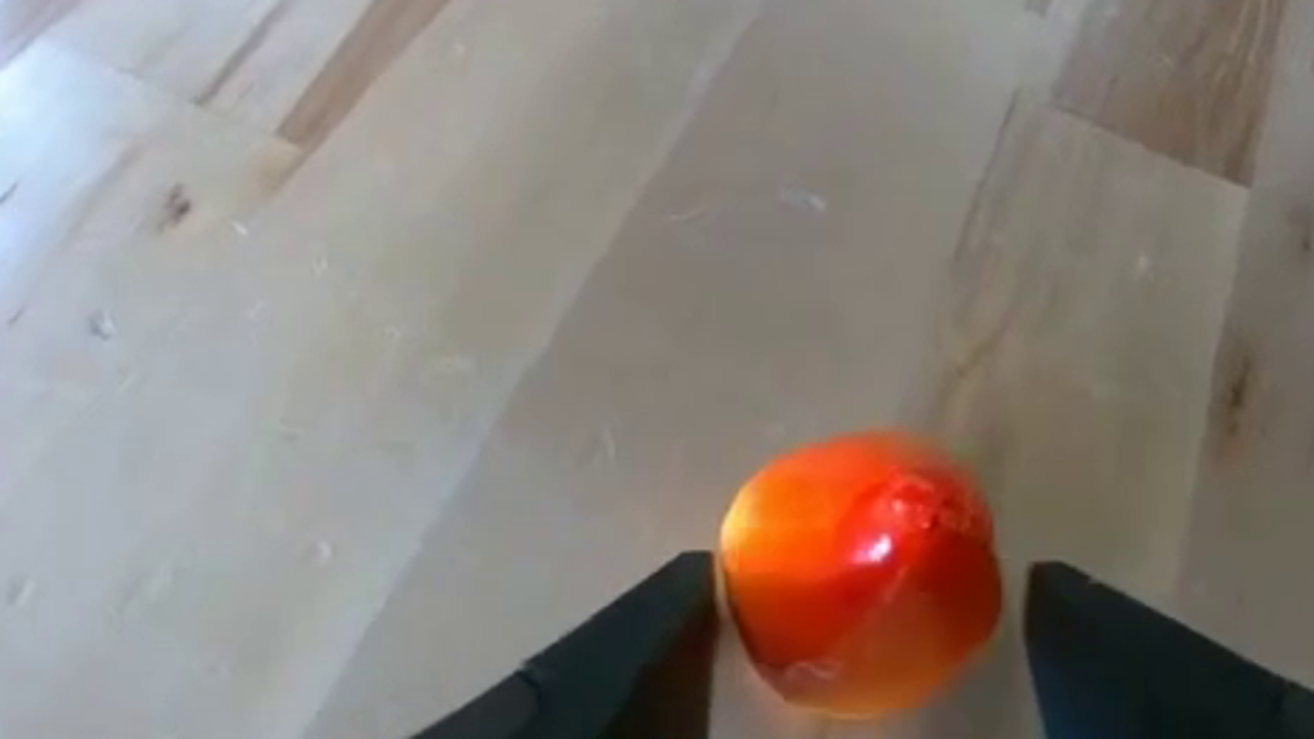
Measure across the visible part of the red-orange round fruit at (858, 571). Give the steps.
Physical size ≈ 3.1 cm
Endpoints: (839, 437), (880, 713)
Apparent size = √((880 − 839)² + (713 − 437)²) = 279 px
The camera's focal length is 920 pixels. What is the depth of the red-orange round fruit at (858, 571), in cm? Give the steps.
Distance from the camera = focal length × physical size ÷ apparent size = 920 × 3.1 ÷ 279 = 10.2 cm
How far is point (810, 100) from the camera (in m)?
0.147
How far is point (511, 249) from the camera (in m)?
0.127
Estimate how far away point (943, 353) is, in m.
0.131
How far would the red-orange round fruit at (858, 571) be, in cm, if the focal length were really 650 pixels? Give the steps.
Distance from the camera = focal length × physical size ÷ apparent size = 650 × 3.1 ÷ 279 = 7.2 cm
